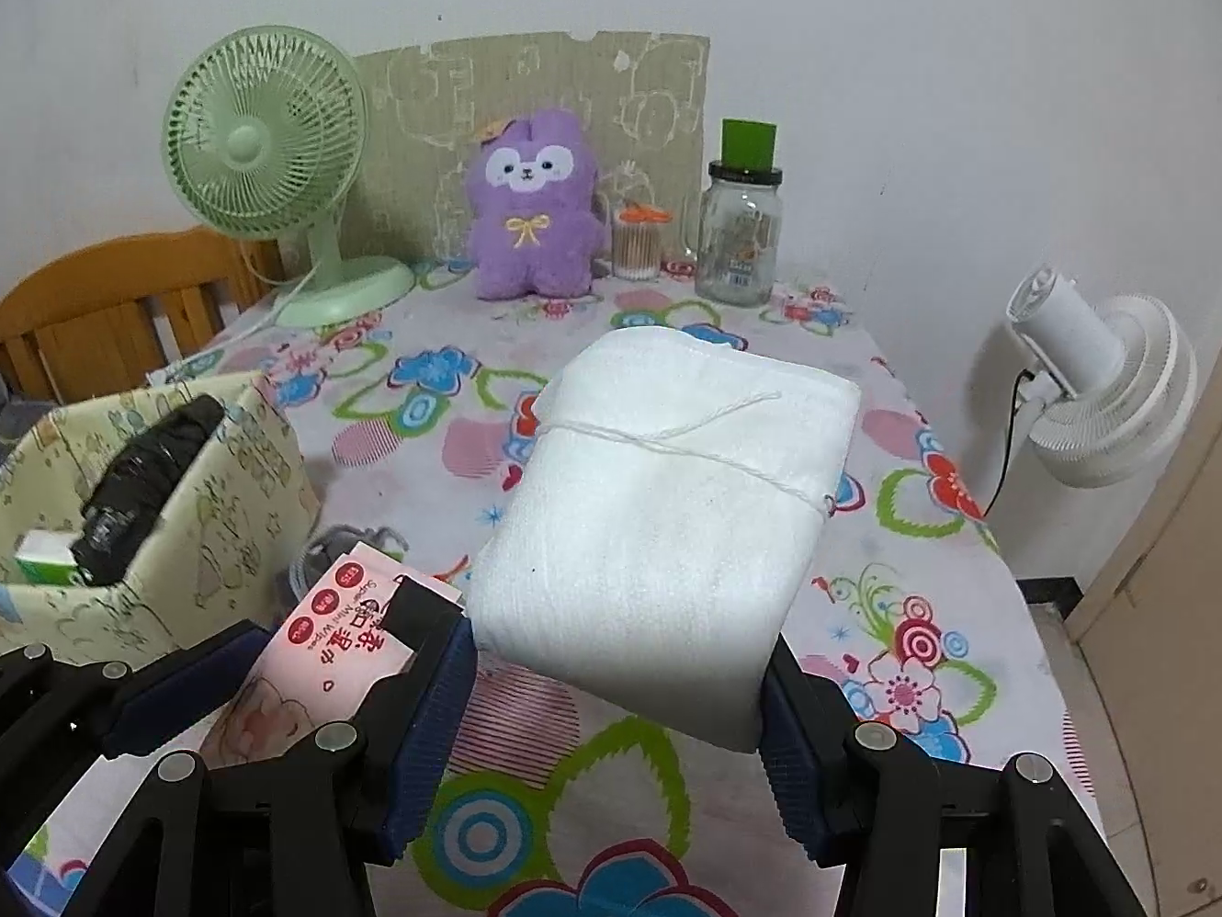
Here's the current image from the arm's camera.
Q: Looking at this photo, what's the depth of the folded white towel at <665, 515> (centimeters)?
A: 11.2
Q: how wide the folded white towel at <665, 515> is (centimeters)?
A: 6.3
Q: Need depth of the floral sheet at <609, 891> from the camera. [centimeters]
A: 16.2
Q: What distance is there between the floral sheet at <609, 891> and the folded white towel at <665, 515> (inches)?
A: 5.8
